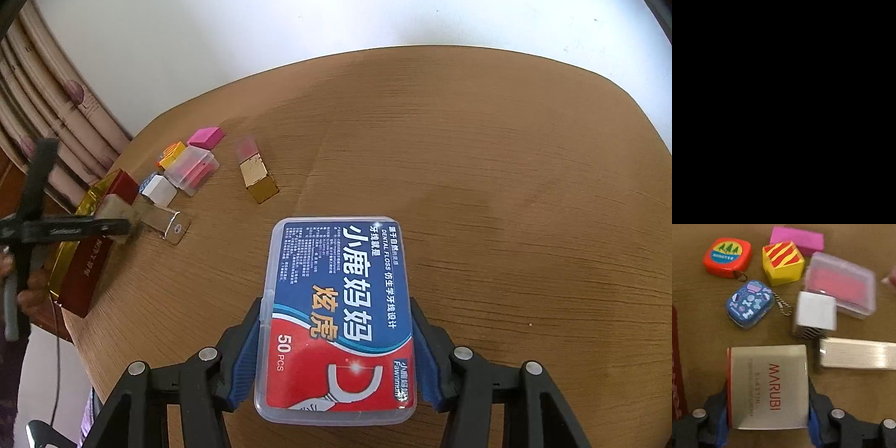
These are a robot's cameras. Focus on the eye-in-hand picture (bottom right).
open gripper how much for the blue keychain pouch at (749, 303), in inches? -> I'd say 1.7 in.
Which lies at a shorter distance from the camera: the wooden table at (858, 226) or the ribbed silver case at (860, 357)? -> The ribbed silver case, I think.
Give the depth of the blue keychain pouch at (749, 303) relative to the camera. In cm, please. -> 15.3 cm.
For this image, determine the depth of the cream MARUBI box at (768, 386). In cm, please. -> Approximately 9.3 cm.
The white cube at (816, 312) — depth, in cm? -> Looks like 14.2 cm.
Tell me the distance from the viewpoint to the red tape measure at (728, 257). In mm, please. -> Looks like 177 mm.
